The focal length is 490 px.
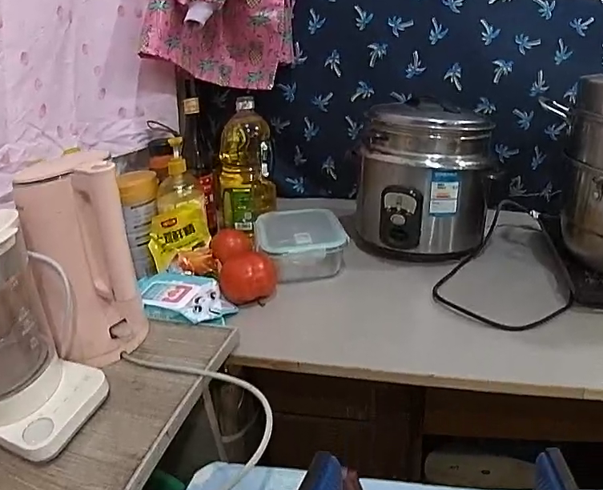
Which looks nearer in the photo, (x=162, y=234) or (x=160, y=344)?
(x=160, y=344)

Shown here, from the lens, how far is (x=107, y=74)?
0.902 meters

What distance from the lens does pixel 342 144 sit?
3.742 feet

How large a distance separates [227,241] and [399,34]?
22.27 inches

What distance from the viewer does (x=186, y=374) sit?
21.85 inches

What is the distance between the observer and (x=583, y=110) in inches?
26.08

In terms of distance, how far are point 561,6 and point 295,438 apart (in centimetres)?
99.4

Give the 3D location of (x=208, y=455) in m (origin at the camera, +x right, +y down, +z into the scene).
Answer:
(-0.154, 0.307, 0.693)

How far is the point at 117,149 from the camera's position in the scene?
3.177 ft

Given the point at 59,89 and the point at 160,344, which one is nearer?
the point at 160,344

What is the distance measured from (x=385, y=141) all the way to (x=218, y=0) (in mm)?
439

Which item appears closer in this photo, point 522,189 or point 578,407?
point 578,407

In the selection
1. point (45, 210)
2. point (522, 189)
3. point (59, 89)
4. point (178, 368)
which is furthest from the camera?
point (522, 189)

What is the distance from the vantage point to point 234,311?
0.726m

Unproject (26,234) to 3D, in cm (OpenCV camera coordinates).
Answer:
(-32.1, -2.6, 50.8)

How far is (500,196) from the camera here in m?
1.078

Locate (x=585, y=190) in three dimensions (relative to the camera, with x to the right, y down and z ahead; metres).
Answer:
(0.432, -0.099, 0.673)

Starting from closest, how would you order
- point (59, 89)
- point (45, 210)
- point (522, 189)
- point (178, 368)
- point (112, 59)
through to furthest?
point (45, 210) → point (178, 368) → point (59, 89) → point (112, 59) → point (522, 189)

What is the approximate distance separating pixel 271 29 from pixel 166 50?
0.736 feet

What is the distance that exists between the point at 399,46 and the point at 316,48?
185mm

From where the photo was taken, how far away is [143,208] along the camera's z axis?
2.695 feet

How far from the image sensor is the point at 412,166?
0.784 m

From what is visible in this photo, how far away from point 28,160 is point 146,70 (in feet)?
1.140
